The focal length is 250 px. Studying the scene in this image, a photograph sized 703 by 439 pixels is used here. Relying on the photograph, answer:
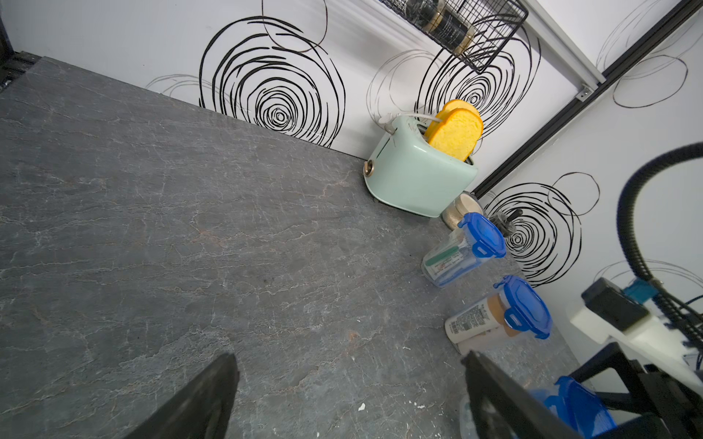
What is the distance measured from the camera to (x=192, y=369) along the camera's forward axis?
259 millimetres

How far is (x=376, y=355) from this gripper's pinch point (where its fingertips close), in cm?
30.8

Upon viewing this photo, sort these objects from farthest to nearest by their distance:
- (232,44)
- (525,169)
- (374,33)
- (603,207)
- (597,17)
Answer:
(525,169), (603,207), (597,17), (374,33), (232,44)

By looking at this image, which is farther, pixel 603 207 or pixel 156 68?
pixel 603 207

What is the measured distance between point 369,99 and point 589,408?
2.004 ft

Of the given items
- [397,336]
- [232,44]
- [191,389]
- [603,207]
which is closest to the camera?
[191,389]

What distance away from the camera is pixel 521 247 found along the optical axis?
0.81 m

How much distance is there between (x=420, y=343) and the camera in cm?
41.8

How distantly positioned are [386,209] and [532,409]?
53.8 centimetres

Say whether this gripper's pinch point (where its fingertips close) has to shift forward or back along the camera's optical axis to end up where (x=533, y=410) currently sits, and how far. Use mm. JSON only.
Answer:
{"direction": "back", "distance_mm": 32}

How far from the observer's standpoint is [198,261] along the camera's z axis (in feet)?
1.06

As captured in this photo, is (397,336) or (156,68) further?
(156,68)

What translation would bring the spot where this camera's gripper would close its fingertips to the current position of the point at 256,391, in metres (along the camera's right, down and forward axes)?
(-0.103, 0.126, 0.179)

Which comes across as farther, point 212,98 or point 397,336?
point 212,98

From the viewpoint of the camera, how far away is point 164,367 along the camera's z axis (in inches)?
9.82

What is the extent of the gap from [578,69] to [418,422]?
0.81 meters

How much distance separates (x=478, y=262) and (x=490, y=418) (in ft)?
1.36

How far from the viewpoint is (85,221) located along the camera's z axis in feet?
0.95

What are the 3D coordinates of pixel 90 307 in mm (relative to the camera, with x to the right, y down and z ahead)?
(-264, 81, 250)

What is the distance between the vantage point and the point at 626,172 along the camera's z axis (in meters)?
0.62

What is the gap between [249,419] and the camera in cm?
25.7

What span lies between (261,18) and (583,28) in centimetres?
69.8

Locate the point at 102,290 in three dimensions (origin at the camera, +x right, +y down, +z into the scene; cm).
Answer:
(-26.3, 6.8, 26.1)

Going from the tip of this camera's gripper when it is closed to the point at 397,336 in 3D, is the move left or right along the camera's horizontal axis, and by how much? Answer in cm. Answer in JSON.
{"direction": "right", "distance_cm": 7.9}

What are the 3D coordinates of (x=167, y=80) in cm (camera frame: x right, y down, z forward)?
(-35.5, -26.0, 48.0)

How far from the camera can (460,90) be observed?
2.069 feet

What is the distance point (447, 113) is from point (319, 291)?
41.7 centimetres
